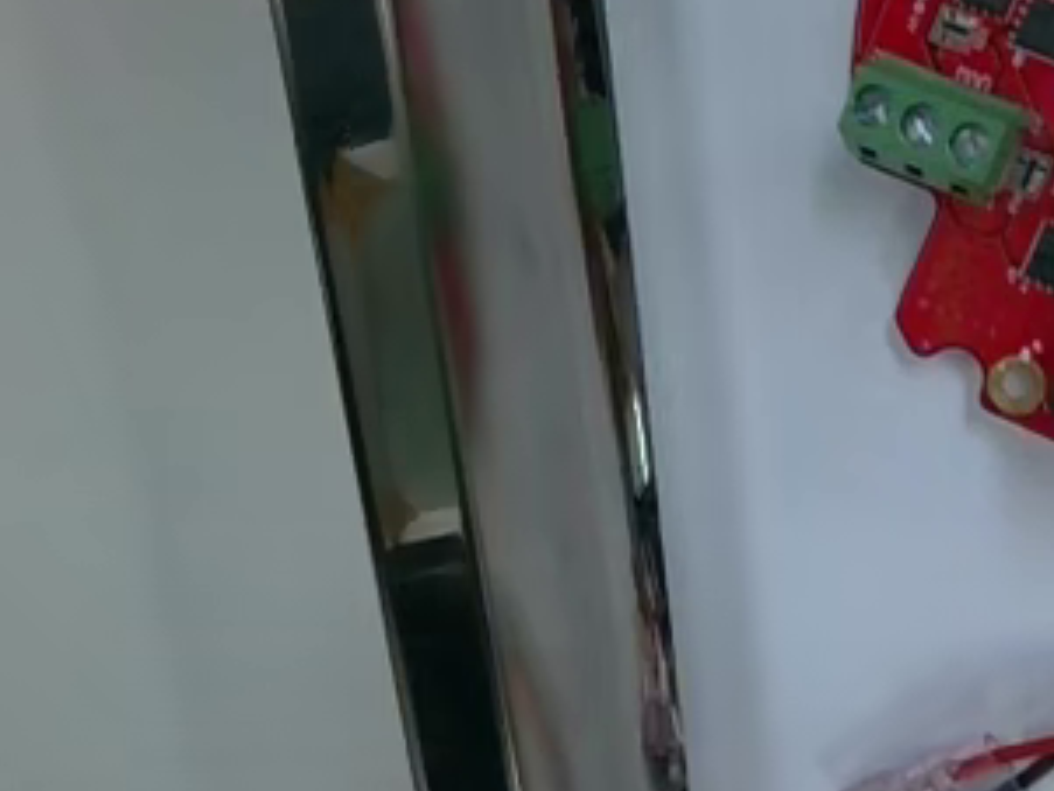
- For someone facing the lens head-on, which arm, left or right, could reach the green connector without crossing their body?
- left
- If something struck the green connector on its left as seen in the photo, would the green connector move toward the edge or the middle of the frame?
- the edge
